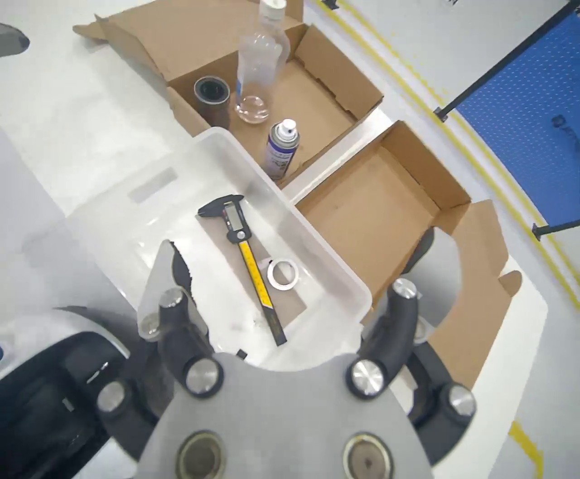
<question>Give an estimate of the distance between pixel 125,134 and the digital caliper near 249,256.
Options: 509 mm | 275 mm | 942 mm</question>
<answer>275 mm</answer>
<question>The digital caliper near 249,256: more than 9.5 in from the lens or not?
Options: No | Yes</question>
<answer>Yes</answer>
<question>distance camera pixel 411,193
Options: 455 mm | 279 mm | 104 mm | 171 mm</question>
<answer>455 mm</answer>
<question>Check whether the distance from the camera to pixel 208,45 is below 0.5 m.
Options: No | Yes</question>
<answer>Yes</answer>
